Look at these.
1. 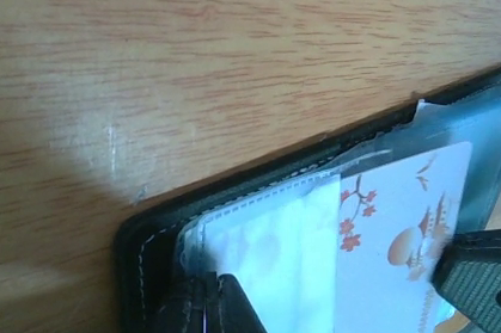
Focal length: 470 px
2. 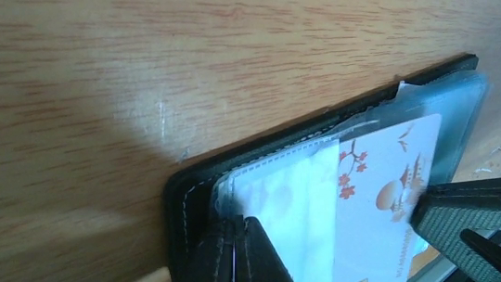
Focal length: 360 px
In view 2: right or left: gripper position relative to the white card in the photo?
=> Left
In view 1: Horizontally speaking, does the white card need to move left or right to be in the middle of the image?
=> Left
